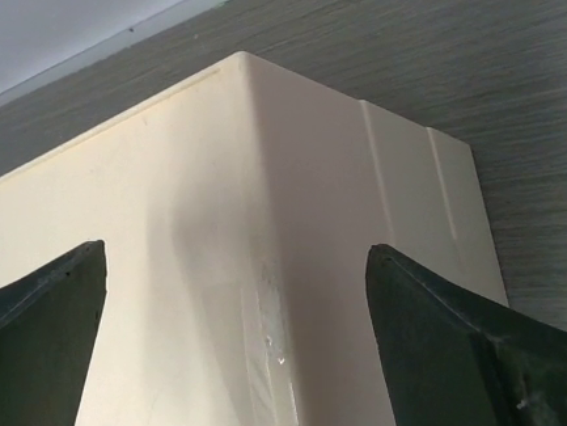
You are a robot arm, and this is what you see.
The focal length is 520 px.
Input: For my depth test, please say which of the spot at [244, 57] and the spot at [461, 105] is the farther object. Answer in a sentence.
Output: In this photo, of the spot at [244, 57] and the spot at [461, 105], the more distant one is the spot at [461, 105].
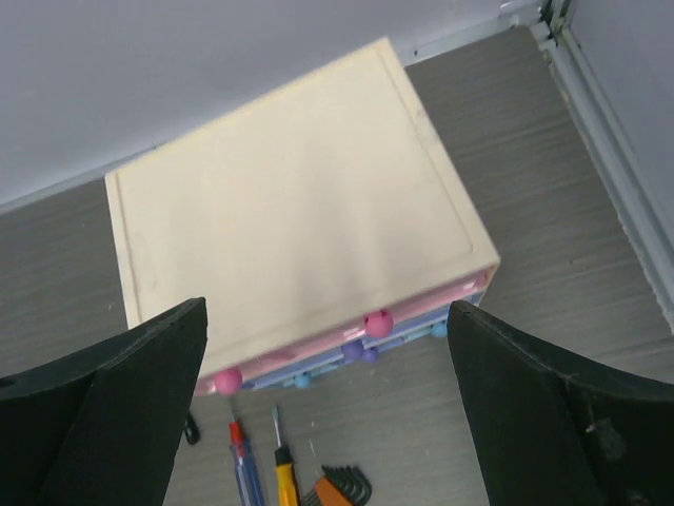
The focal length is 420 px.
Input: For my depth test, please say which of the spot at [203, 396] and the spot at [499, 444] is the farther object. Answer in a sentence.
Output: In this photo, of the spot at [203, 396] and the spot at [499, 444], the more distant one is the spot at [203, 396].
